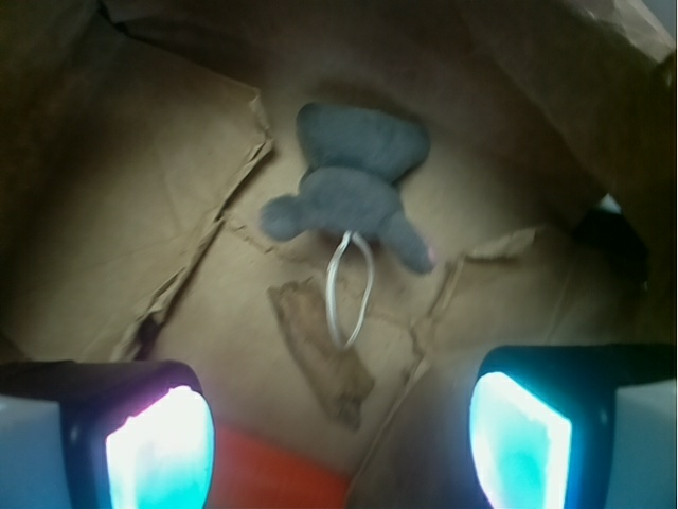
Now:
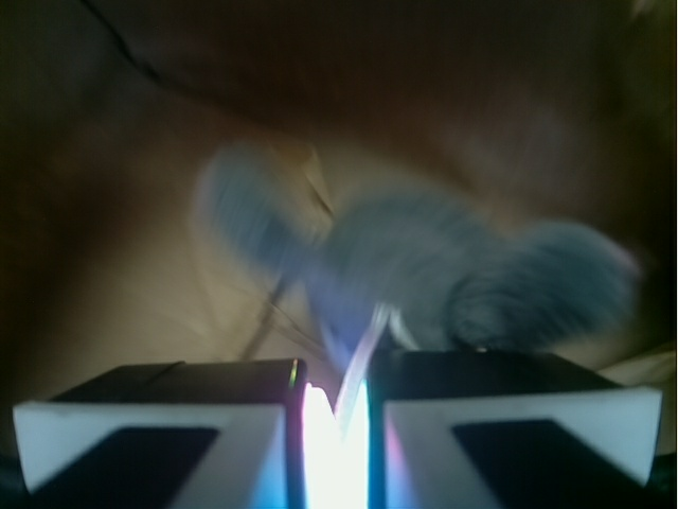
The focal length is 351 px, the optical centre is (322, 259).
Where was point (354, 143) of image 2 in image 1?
[290, 79]
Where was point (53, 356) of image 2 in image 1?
[50, 262]
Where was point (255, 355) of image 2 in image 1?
[215, 252]
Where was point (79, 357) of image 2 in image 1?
[72, 261]
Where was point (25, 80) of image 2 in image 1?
[21, 33]
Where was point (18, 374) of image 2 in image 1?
[20, 280]
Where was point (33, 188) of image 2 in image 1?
[26, 124]
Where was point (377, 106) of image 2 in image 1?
[306, 47]
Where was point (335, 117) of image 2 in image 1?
[274, 57]
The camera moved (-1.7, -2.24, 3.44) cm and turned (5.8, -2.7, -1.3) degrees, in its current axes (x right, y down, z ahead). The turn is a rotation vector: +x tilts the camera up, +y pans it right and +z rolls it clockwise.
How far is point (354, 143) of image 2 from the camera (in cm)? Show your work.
Match in image 1: (290, 79)
Lens distortion: small
With the camera's turn undone = (290, 79) rotated by (-5.8, 2.7, 1.3) degrees = (311, 122)
Parallax in x = 311 - 354 = -43 px
Pixels from centre = 311 - 322 = -11 px
Depth = (focal length * move right - pixels from centre * move ahead) / parallax = (351 * (-1.7) - (-11) * 3.44) / (-43) = (-596.7 - (-37.84)) / (-43) = -558.86 / (-43) = 13.0 cm
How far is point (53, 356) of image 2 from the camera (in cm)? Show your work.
Match in image 1: (50, 262)
Lens distortion: too large to triangulate
Depth by eye: about 12.6 cm
